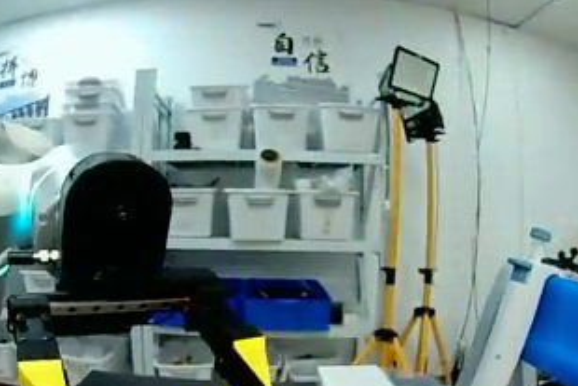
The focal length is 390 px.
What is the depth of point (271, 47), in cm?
225.1
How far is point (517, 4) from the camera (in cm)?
178.8
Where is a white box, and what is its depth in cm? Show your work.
Pixel: (256, 209)
Edge pixels: (230, 214), (288, 214)
Span in the image = 288 - 230 = 58 px
Physical span ≈ 25.8 cm
Depth = focal length · physical span / span in the image = 390 · 25.8 / 58 = 173.5 cm
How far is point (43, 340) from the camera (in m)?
0.170
